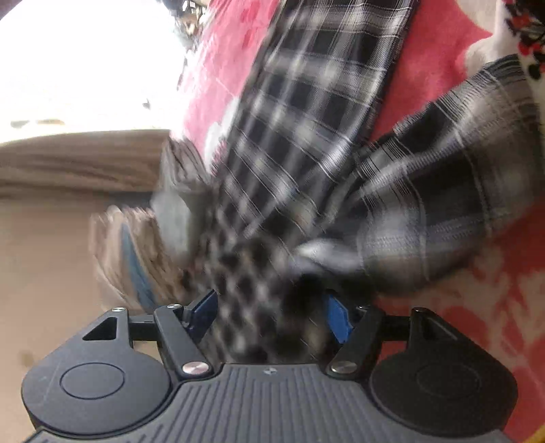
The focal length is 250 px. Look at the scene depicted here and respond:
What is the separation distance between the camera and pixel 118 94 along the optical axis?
2.128 m

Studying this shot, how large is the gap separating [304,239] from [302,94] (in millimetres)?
144

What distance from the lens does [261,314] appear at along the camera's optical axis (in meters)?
0.300

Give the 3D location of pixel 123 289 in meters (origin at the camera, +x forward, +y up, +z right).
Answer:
(0.516, -0.134, -0.352)

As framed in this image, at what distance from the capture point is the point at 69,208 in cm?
146.0

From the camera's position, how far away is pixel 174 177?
0.452m

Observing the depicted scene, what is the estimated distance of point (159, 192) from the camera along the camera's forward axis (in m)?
0.616

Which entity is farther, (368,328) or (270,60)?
(270,60)

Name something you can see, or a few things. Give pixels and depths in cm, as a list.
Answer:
- plaid garment (324, 112): 20.2 cm

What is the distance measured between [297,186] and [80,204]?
1933mm

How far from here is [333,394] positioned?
0.048 meters

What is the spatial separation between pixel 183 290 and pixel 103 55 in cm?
289.8

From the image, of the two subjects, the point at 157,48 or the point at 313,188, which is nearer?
the point at 313,188

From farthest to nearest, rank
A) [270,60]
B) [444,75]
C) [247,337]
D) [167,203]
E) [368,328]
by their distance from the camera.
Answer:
[167,203], [247,337], [270,60], [444,75], [368,328]

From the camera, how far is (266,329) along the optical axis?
28.9cm

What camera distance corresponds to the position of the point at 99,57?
1.775 metres

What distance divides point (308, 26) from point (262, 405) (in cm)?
30.9

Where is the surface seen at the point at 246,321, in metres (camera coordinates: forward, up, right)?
(0.338, -0.124, -0.036)
